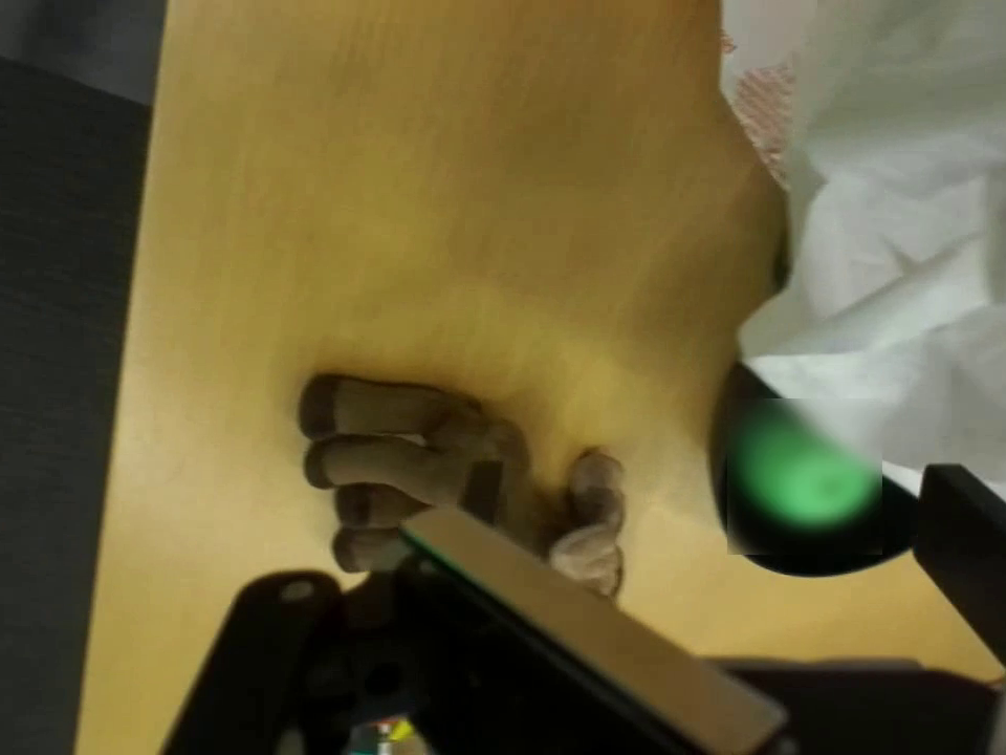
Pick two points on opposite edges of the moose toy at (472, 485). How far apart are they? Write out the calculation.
Physical size ~ 19.0 cm
Edge pixels: (304, 469), (624, 501)
Apparent size = sqrt((624 - 304)**2 + (501 - 469)**2) = 322 px
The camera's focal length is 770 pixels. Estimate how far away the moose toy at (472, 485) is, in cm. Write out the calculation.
Depth = focal length * physical size / apparent size = 770 * 19.0 / 322 = 45.4 cm
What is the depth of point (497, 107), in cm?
35.5
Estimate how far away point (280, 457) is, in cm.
44.2
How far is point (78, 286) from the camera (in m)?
1.178
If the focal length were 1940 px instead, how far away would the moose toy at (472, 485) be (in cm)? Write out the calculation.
Depth = focal length * physical size / apparent size = 1940 * 19.0 / 322 = 114.5 cm
